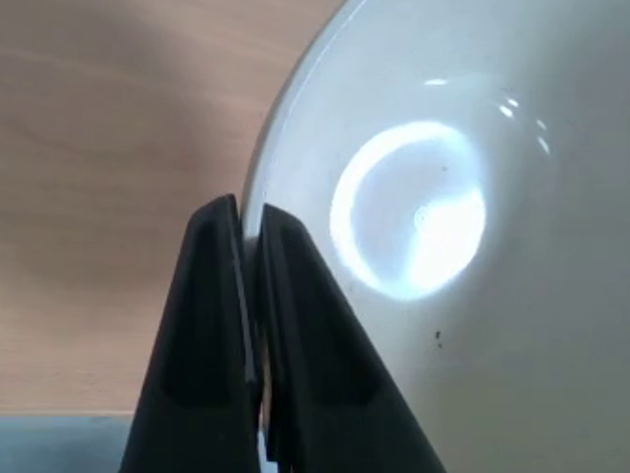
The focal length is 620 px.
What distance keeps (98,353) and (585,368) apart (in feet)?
0.493

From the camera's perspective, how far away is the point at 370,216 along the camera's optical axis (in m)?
0.171

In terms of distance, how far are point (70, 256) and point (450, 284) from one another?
0.427 feet

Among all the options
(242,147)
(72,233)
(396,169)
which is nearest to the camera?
(396,169)

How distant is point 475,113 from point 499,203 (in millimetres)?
28

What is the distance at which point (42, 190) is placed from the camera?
0.215 m

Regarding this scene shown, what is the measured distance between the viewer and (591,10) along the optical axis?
0.157 m

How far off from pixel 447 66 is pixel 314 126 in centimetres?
4.0

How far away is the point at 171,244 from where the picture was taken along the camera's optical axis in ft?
0.790

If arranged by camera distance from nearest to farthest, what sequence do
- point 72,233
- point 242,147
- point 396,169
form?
point 396,169 → point 72,233 → point 242,147

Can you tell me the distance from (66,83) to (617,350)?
214mm

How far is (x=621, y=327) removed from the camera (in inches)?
7.19

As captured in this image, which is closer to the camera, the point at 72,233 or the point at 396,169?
the point at 396,169

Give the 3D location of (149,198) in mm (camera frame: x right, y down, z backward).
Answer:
(-68, -16, -243)

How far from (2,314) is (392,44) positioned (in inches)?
5.76

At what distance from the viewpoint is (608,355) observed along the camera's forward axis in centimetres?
18.1

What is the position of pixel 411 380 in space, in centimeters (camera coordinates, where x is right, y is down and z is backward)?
(2.6, 4.0, -17.7)

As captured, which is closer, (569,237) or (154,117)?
(569,237)

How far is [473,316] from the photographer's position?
185 millimetres

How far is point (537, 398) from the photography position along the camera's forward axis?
17.8cm

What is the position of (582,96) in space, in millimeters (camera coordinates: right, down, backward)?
(68, -36, -174)

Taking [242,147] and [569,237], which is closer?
[569,237]

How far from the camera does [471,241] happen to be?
184 mm
